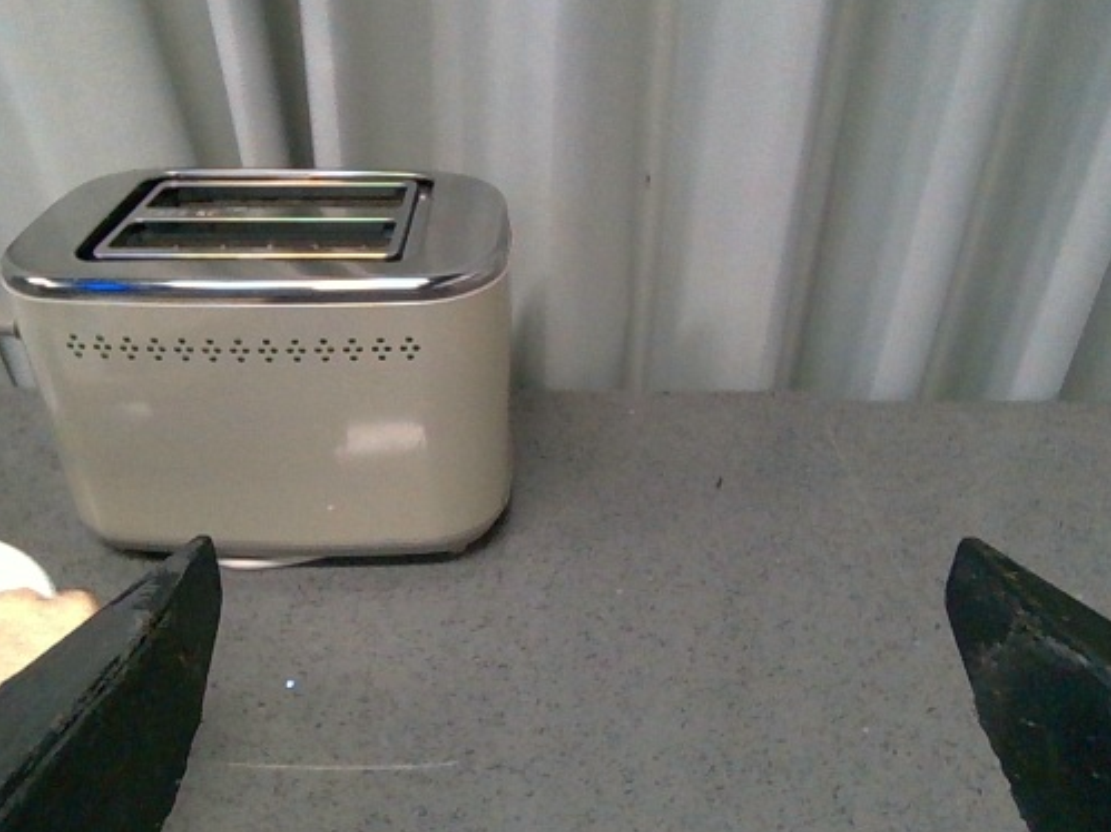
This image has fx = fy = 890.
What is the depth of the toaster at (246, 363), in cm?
44.5
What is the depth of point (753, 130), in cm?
57.4
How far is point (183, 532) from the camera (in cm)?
48.5
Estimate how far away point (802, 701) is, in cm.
42.1
